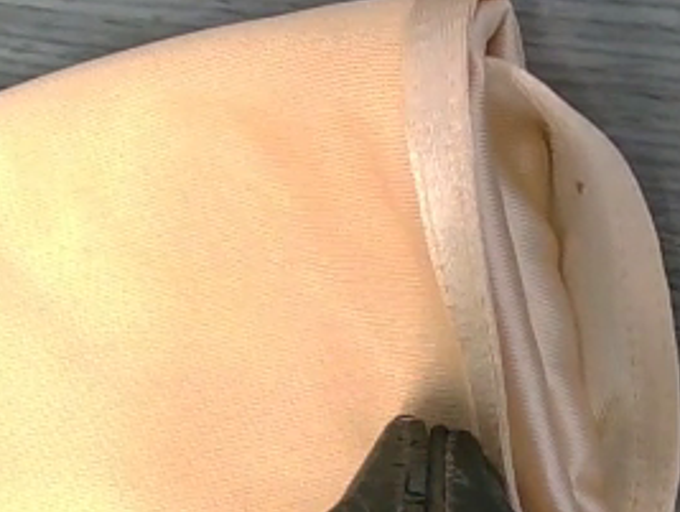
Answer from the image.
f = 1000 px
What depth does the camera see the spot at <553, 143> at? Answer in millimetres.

127 millimetres

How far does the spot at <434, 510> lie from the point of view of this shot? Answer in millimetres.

106 millimetres

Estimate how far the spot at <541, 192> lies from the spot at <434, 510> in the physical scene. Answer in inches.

1.8 inches

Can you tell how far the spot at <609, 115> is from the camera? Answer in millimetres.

140 millimetres

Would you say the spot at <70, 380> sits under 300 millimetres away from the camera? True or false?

true

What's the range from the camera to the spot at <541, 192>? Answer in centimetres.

12.9 centimetres

